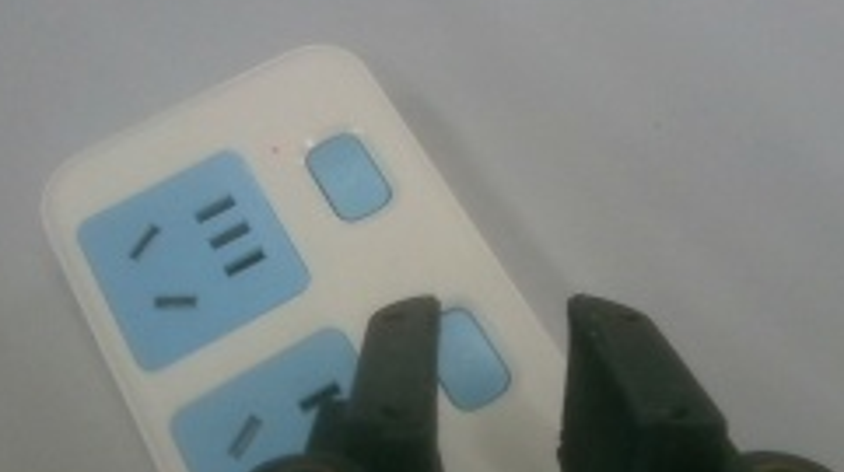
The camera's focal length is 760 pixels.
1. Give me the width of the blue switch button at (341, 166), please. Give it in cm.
1.2 centimetres.
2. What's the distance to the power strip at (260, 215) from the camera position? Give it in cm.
14.4 centimetres.
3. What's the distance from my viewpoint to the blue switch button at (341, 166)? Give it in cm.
14.8 centimetres.
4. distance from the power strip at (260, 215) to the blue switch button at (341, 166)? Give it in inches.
0.7 inches.
